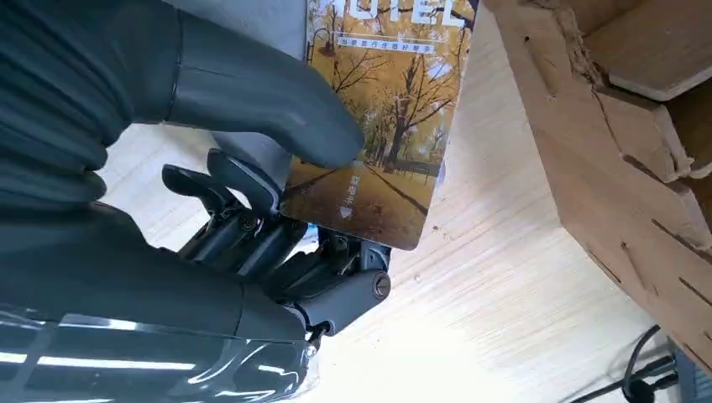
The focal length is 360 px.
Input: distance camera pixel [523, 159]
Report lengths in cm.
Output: 19.9
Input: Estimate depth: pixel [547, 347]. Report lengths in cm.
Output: 31.0
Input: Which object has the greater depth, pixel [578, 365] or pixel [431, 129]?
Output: pixel [578, 365]
